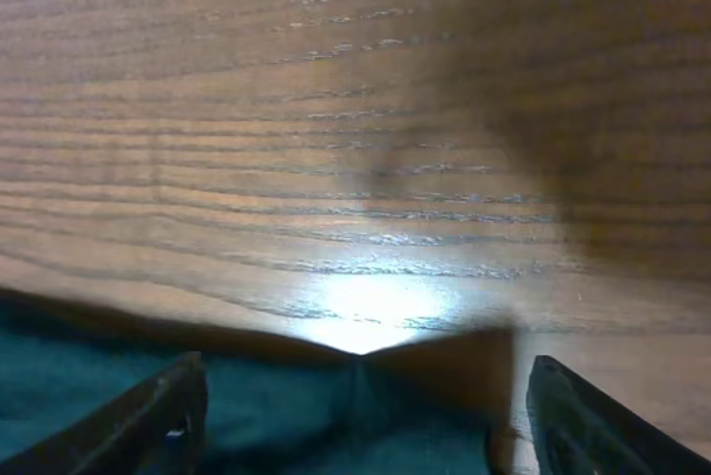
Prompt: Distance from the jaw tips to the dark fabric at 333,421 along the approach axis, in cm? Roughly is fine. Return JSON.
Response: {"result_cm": 4}

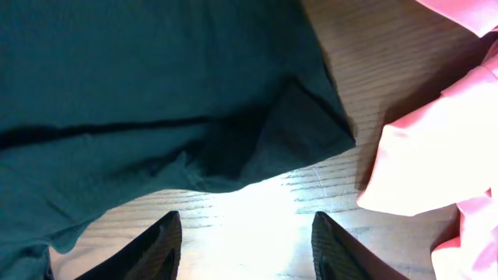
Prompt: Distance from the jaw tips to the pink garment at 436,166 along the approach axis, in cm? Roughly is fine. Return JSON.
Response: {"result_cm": 6}

